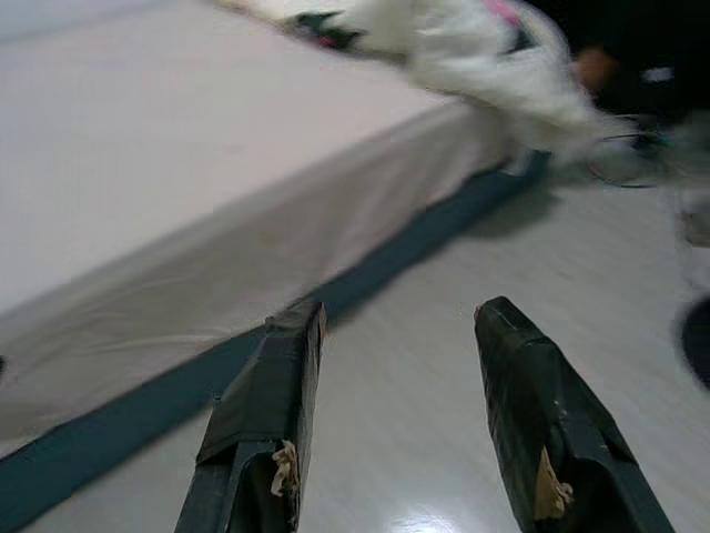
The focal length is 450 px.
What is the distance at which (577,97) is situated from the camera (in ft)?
3.10

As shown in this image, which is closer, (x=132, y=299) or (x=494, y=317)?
(x=494, y=317)

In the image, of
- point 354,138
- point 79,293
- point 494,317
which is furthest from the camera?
point 354,138

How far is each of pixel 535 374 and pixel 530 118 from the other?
3.131ft

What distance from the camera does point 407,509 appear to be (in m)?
0.79

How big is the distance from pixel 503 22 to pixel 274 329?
3.019ft

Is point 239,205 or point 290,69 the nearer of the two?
point 239,205

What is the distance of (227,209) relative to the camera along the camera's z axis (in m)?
0.70

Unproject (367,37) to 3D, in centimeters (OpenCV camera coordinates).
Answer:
(2.6, -47.0, 93.6)

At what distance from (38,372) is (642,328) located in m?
1.15

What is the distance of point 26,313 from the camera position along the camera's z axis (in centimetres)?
59.8

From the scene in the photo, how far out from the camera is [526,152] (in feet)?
3.62

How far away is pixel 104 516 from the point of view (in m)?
0.81

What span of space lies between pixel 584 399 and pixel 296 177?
71.5 cm

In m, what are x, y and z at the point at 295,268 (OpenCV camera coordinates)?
(-0.110, 0.009, 0.837)

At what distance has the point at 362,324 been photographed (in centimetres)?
103.7

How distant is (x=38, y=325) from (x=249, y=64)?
0.64 meters

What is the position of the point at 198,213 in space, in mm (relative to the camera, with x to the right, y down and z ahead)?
(-236, -75, 679)

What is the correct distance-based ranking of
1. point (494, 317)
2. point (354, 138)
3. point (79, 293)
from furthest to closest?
point (354, 138)
point (79, 293)
point (494, 317)

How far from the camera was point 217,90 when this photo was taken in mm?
888

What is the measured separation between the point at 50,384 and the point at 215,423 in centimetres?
74.8

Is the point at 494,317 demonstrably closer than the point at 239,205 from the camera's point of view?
Yes

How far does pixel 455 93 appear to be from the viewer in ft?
2.90
